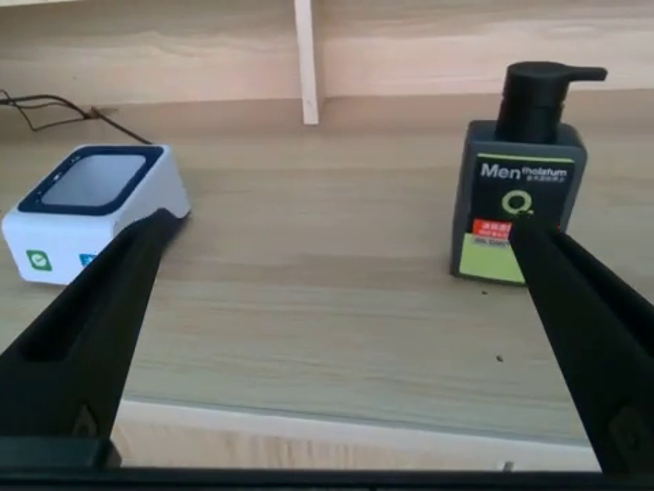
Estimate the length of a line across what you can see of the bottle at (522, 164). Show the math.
Actual size ≈ 13.5 cm
Edges: (496, 280), (546, 61)
Size in pixels = √((546 - 496)² + (280 - 61)²) = 225 px
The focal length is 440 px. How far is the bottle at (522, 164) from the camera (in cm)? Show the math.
Distance = focal length × actual size / size in pixels = 440 × 13.5 / 225 = 26.4 cm
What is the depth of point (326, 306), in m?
0.308
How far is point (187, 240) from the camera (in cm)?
37.7
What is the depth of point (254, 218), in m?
0.396
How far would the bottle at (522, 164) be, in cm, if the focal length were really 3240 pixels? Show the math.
Distance = focal length × actual size / size in pixels = 3240 × 13.5 / 225 = 194.4 cm
